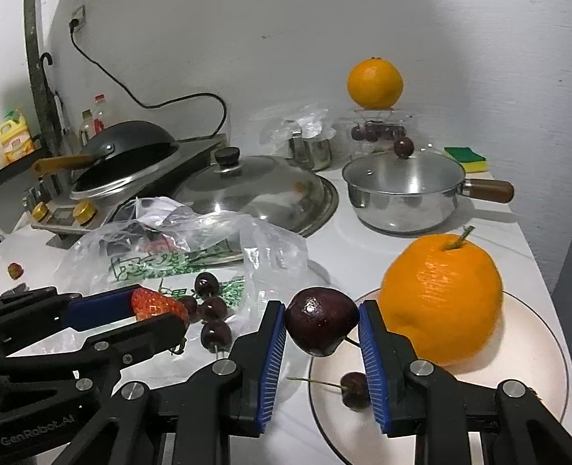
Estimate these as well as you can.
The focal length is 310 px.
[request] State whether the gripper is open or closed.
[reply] It is partly closed, with its fingers on either side of a dark round fruit.
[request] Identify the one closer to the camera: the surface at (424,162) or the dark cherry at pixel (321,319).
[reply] Should be the dark cherry at pixel (321,319).
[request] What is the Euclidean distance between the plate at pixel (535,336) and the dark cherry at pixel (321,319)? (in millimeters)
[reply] roughly 191 millimetres
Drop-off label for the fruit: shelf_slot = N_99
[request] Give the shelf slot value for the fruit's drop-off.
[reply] N_99
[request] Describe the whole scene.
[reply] A white countertop holds a plate with a large orange fruit and a dark cherry-like fruit, next to a clear plastic bag with green printing and more dark fruits. Behind them are a lidded saucepan, a large pan lid, a wok on a stove and another orange fruit. Black gripper parts fill the foreground, with a dark round fruit between the fingers.
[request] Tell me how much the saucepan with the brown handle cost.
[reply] Can't tell from the photo.
